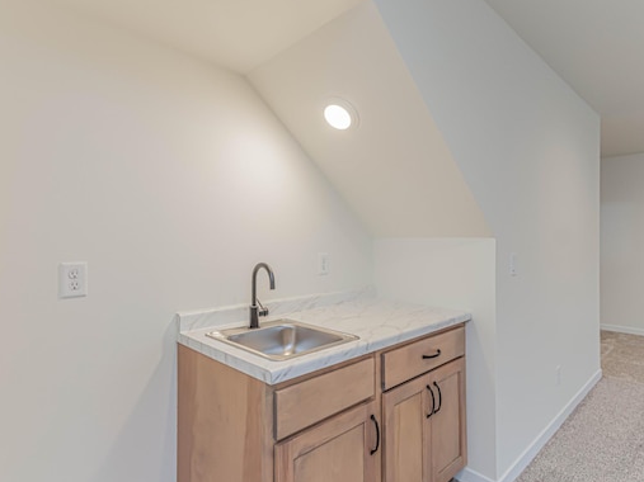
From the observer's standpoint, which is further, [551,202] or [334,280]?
[551,202]

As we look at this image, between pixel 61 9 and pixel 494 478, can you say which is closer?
pixel 61 9

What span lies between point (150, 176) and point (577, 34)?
2399mm

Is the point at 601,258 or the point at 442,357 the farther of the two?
the point at 601,258

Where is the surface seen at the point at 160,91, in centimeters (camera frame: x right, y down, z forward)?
(-65, -60, 153)

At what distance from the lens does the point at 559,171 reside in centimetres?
278

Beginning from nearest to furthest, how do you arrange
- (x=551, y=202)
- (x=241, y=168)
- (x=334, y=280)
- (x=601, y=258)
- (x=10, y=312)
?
(x=10, y=312) → (x=241, y=168) → (x=334, y=280) → (x=551, y=202) → (x=601, y=258)

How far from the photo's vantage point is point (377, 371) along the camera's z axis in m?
1.52

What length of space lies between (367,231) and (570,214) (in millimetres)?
1648

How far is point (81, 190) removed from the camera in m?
1.32

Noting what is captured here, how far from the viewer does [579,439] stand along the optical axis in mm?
2531

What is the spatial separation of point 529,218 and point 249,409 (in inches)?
77.0

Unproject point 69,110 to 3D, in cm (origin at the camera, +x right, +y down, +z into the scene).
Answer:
(-88, -45, 129)

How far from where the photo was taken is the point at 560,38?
227 cm

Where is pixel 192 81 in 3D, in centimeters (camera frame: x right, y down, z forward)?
(-56, -68, 163)

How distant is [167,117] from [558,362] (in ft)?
9.31

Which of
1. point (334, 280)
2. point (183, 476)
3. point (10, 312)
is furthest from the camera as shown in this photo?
point (334, 280)

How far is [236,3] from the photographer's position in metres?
1.32

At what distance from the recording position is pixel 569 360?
2895 millimetres

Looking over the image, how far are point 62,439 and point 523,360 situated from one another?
2.23m

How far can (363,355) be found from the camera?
57.8 inches

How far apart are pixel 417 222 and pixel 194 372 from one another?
54.1 inches

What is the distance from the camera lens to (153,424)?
58.5 inches
